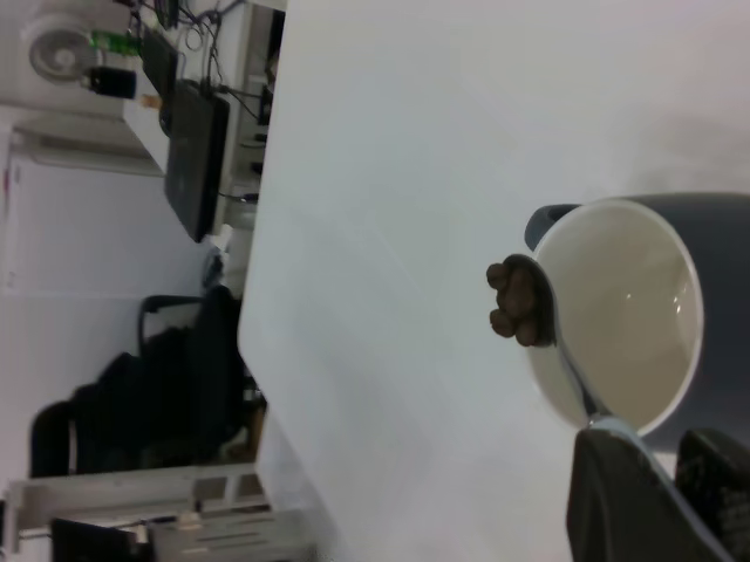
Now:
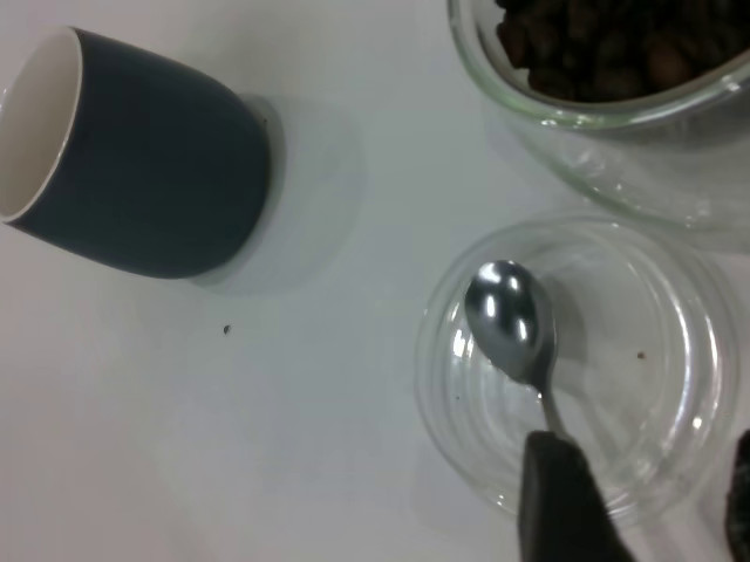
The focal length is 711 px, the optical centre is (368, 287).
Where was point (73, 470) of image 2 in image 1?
out of view
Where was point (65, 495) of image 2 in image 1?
out of view
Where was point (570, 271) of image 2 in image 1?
out of view
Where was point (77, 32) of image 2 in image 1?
[664, 213]
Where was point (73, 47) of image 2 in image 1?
[659, 234]
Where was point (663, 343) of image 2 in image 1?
out of view
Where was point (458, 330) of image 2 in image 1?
out of view
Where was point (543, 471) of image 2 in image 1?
on the gripper
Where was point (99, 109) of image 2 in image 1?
[723, 334]
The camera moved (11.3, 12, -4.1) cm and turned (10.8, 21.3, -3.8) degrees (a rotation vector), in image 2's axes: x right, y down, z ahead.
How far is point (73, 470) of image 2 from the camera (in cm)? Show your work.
In image 1: out of view, so can't triangulate
Depth ~ 38.4 cm
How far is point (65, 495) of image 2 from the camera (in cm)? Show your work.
In image 1: out of view, so can't triangulate
Depth ~ 38.4 cm
